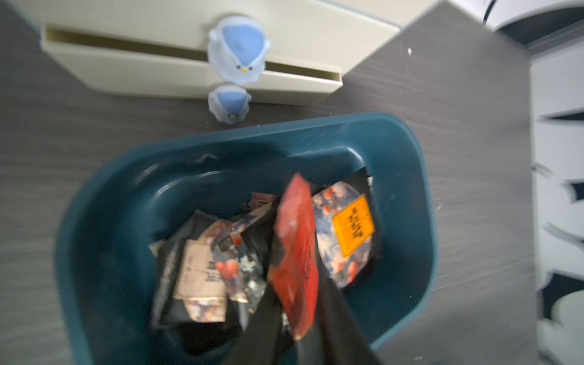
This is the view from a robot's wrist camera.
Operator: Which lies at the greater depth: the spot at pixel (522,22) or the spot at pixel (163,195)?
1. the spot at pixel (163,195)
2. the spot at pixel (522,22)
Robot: 2
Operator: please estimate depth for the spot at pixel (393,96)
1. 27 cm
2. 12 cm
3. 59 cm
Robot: 1
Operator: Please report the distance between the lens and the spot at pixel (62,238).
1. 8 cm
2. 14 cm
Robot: 1
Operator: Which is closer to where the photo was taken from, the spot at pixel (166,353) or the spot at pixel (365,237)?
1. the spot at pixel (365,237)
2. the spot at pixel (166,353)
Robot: 2
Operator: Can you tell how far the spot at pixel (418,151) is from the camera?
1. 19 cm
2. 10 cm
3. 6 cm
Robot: 1
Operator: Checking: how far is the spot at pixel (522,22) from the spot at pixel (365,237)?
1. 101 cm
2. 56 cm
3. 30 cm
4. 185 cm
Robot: 2
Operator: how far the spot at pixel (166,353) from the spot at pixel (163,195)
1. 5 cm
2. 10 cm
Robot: 2
